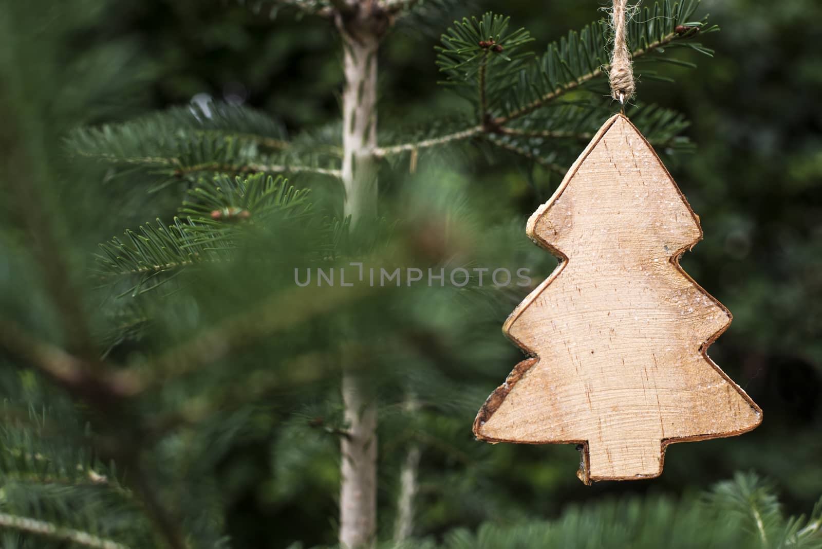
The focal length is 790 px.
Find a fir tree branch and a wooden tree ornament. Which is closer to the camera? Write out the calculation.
Fir tree branch: at (210, 166), depth ≈ 32.2 cm
Wooden tree ornament: at (618, 321), depth ≈ 28.5 cm
Depths: 28.5 < 32.2
Closer to the camera: wooden tree ornament
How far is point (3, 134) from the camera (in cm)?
16.1
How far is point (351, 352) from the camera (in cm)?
18.2
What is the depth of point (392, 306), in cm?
17.3
